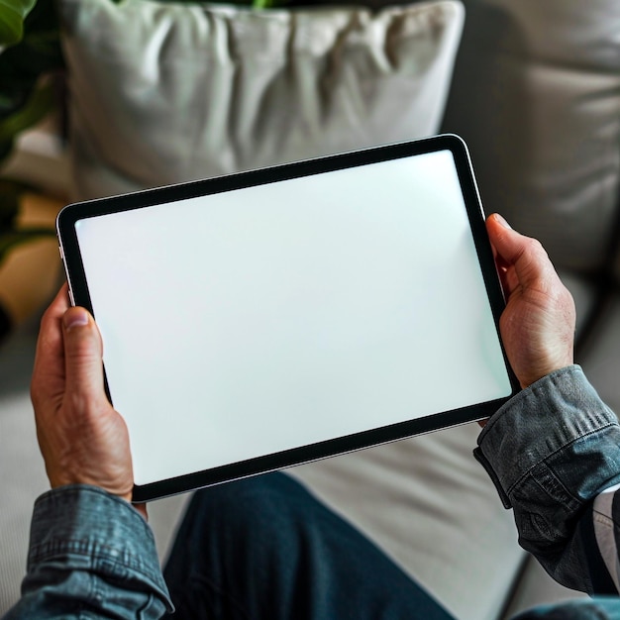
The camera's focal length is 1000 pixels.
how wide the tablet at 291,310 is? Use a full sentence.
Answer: The width of the tablet at 291,310 is 230 millimetres.
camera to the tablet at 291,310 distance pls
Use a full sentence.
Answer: The distance between the lens and the tablet at 291,310 is 582 millimetres.
